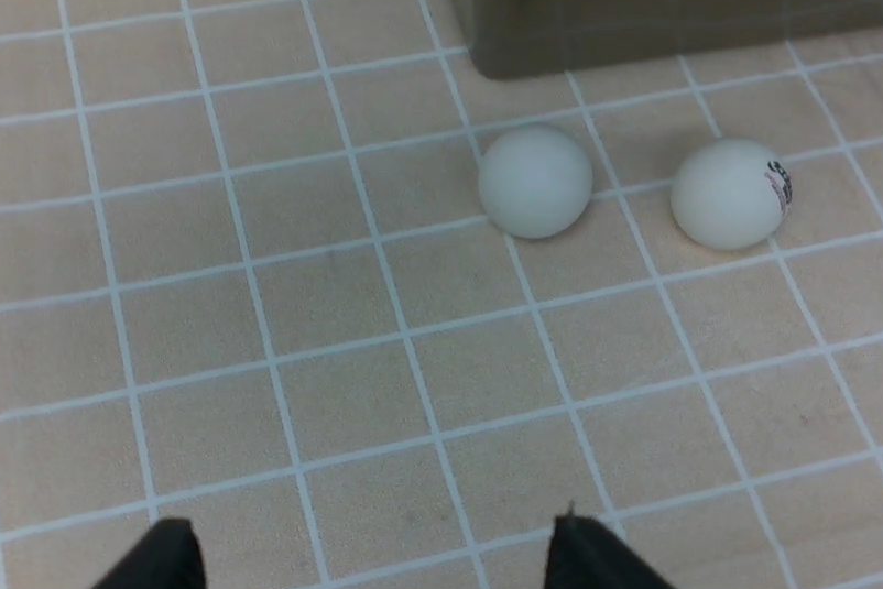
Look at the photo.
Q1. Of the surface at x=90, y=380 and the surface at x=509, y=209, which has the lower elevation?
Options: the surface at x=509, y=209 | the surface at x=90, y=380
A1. the surface at x=90, y=380

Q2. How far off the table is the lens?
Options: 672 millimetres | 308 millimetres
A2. 308 millimetres

